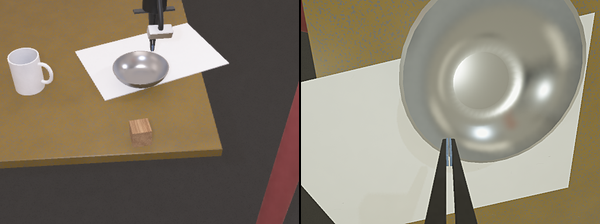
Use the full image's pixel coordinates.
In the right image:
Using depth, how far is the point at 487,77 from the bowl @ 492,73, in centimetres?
0.6 cm
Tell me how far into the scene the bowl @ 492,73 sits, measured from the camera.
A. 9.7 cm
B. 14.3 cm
B
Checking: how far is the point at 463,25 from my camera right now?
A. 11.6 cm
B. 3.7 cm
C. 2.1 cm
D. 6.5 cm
A
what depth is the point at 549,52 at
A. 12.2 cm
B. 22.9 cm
A
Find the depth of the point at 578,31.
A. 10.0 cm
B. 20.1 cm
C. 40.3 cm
A
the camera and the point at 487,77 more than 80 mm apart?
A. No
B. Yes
B
